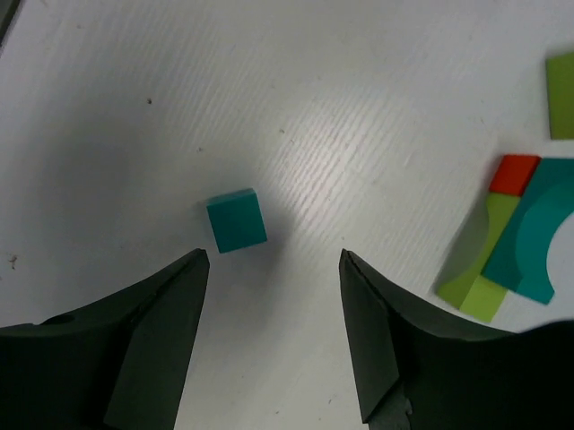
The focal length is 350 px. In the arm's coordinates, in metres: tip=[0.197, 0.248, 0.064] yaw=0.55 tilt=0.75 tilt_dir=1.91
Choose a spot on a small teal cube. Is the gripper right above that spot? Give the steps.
Small teal cube: pixel (236, 219)
Going straight down, the gripper lands at: (262, 241)
Error right in the picture ≈ -0.013 m
Error up in the picture ≈ 0.013 m
Picture right, in the arm's axes = (cos(yaw), sin(yaw)) = (cos(0.55), sin(0.55)) = (0.853, 0.523)
Picture up, in the arm's axes = (-sin(yaw), cos(yaw)) = (-0.523, 0.853)
Move = error right × picture right + error up × picture up = -0.013 × (0.853, 0.523) + 0.013 × (-0.523, 0.853) = (-0.018, 0.004) m
Goal = tip + move = (0.197, 0.248) + (-0.018, 0.004) = (0.179, 0.252) m
Distance to move = √((-0.018)² + 0.004²) = 0.018 m
Lined up (within 0.02 m)? 0.018 < 0.02, so yes
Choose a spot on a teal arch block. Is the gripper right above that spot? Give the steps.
Teal arch block: pixel (515, 266)
Going straight down, the gripper lands at: (262, 241)
Error right in the picture ≈ 0.130 m
Error up in the picture ≈ -0.012 m
Picture right, in the arm's axes = (cos(yaw), sin(yaw)) = (cos(0.55), sin(0.55)) = (0.853, 0.523)
Picture up, in the arm's axes = (-sin(yaw), cos(yaw)) = (-0.523, 0.853)
Move = error right × picture right + error up × picture up = 0.130 × (0.853, 0.523) + (-0.012) × (-0.523, 0.853) = (0.117, 0.058) m
Goal = tip + move = (0.197, 0.248) + (0.117, 0.058) = (0.314, 0.306) m
Distance to move = √(0.117² + 0.058²) = 0.131 m
Lined up (within 0.02 m)? 0.131 ≥ 0.02, so no
